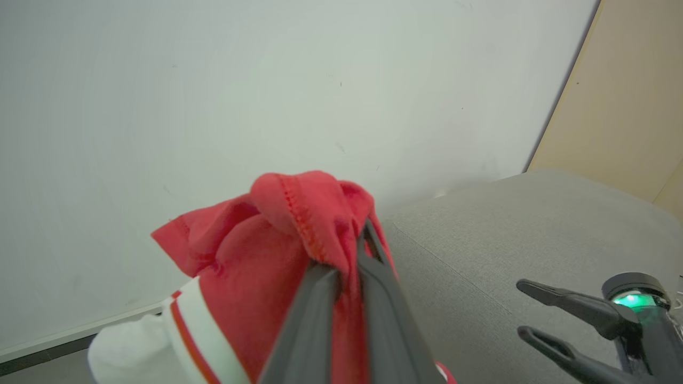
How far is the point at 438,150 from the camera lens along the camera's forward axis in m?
1.026

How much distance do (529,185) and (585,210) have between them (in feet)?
0.557

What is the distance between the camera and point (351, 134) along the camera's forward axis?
749 millimetres

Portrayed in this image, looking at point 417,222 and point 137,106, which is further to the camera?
point 417,222

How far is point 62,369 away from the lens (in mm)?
540

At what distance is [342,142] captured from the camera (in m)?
0.745

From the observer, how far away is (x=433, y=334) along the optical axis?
52.8cm

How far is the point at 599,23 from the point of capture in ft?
3.690

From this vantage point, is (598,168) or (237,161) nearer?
(237,161)

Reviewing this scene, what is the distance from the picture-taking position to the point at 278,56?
0.546 m

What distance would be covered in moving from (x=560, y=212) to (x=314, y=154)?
679 millimetres

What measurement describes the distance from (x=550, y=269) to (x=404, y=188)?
582mm

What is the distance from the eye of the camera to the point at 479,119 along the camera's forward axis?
1.088m

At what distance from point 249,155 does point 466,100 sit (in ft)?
2.730

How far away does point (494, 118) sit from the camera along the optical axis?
1153mm

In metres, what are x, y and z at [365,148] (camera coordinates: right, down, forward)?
(0.074, -0.173, 0.805)

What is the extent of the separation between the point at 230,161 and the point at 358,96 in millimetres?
376

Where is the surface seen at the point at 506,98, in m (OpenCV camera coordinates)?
(0.731, -0.469, 1.134)

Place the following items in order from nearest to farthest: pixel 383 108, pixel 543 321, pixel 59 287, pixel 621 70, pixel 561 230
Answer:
pixel 543 321 → pixel 59 287 → pixel 561 230 → pixel 383 108 → pixel 621 70

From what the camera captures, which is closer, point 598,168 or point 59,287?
point 59,287

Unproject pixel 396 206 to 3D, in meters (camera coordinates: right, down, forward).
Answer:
(0.217, 0.009, 1.031)

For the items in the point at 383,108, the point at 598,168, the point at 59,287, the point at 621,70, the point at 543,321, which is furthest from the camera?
the point at 598,168

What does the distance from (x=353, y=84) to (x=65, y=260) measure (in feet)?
2.433
